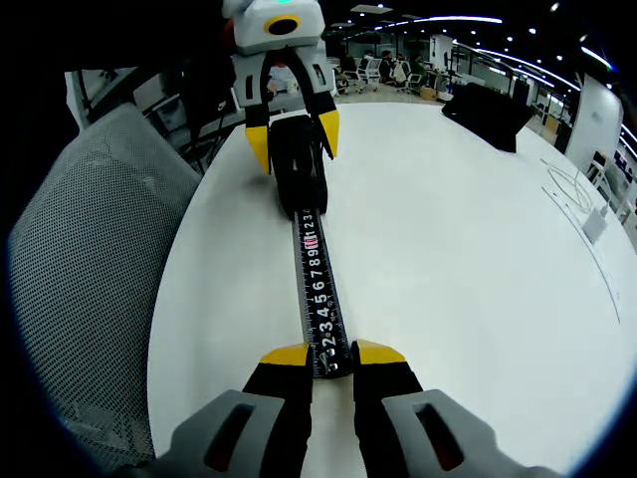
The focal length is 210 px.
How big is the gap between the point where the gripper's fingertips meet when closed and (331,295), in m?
0.031

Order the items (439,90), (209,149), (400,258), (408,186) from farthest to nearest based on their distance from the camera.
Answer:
(439,90) > (209,149) > (408,186) > (400,258)

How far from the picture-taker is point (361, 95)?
315.0cm

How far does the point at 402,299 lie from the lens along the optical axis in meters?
0.142

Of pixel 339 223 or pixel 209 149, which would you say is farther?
pixel 209 149

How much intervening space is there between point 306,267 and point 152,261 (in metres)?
0.197

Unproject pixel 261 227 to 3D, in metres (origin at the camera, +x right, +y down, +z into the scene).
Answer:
(-0.065, -0.017, 0.202)

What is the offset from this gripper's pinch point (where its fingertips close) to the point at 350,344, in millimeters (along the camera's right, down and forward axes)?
(11, 3, 1)

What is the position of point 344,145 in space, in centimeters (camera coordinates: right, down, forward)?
(2.7, -15.2, 30.1)

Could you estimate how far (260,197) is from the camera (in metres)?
0.234

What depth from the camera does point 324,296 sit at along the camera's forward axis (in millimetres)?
138

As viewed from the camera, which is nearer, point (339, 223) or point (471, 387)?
point (471, 387)

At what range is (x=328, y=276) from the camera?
0.485 feet

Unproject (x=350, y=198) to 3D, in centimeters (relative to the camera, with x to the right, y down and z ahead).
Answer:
(2.5, -4.8, 21.6)

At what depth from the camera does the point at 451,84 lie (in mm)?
2832

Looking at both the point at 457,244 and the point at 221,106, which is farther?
the point at 221,106

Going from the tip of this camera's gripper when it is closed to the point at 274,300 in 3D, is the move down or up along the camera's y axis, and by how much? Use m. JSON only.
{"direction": "up", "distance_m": 0.020}

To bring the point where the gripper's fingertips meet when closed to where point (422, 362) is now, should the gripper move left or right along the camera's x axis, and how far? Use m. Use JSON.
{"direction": "right", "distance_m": 0.058}

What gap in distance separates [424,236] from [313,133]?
0.134 meters

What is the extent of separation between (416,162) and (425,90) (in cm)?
431.4

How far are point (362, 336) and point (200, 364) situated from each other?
123 millimetres

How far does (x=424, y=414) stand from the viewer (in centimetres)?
4.8

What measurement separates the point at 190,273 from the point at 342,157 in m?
0.237

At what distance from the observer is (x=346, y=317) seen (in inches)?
5.46

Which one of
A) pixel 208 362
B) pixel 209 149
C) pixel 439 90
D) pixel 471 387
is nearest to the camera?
pixel 471 387

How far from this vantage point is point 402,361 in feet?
0.258

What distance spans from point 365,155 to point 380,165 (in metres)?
0.033
